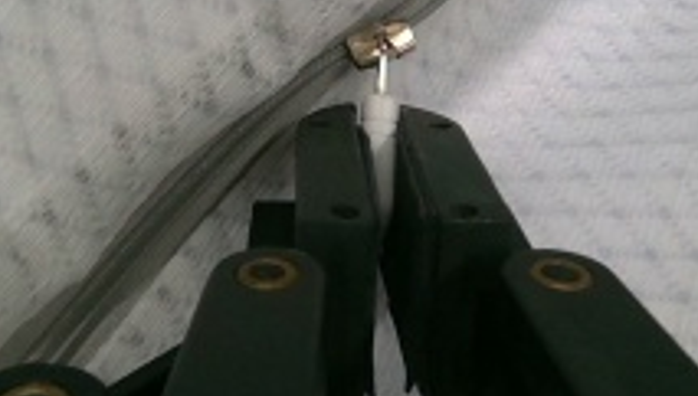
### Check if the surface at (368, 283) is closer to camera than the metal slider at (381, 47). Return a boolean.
true

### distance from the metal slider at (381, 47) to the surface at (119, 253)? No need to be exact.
approximately 2in

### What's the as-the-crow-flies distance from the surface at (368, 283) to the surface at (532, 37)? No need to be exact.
approximately 3in

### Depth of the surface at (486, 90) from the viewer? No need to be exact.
approximately 5in

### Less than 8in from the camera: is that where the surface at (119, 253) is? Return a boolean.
true

